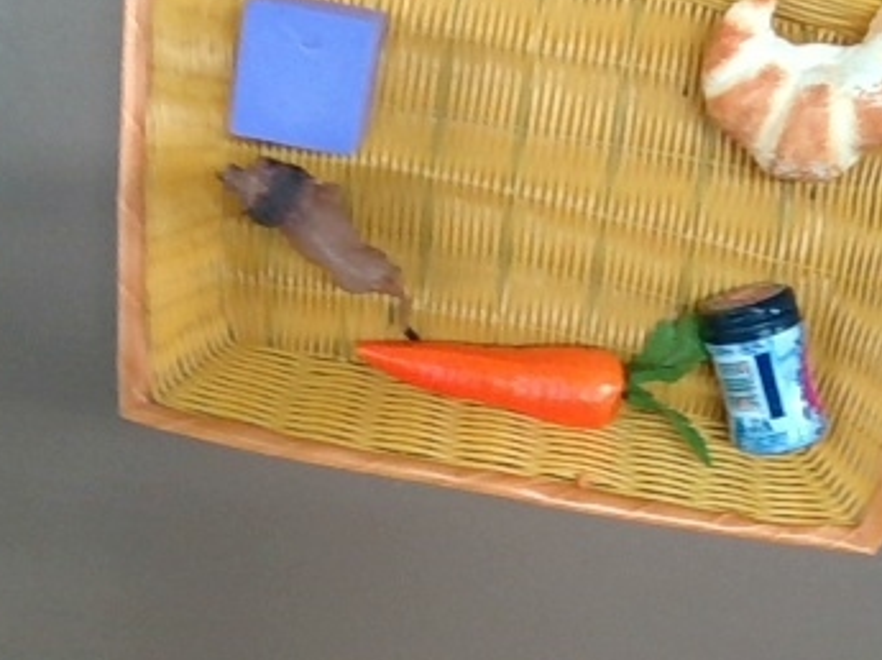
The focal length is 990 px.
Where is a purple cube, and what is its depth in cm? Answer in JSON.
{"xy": [308, 55], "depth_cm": 44.7}
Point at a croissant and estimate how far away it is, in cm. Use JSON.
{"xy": [806, 106], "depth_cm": 44.9}
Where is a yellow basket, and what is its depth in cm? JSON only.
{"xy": [550, 190], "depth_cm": 51.9}
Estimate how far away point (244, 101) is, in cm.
45.5
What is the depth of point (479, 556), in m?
0.575
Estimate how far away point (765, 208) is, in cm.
51.2
